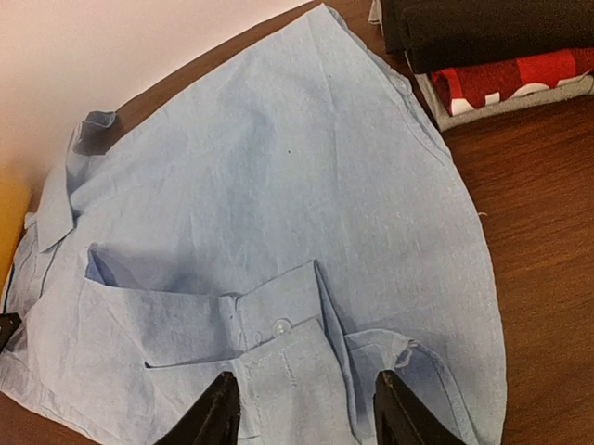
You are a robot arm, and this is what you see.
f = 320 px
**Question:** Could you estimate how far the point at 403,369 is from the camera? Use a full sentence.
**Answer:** The point at 403,369 appears at a camera distance of 130 millimetres.

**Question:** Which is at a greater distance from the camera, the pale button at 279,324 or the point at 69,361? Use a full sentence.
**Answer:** In this photo, of the pale button at 279,324 and the point at 69,361, the more distant one is the point at 69,361.

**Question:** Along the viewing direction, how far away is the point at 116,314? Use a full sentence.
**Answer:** The estimated depth of the point at 116,314 from the camera is 173 millimetres.

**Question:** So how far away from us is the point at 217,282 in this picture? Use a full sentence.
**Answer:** The point at 217,282 sits 202 millimetres from the camera.

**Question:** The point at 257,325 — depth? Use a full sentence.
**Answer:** From where the picture was taken, the point at 257,325 is about 176 millimetres away.

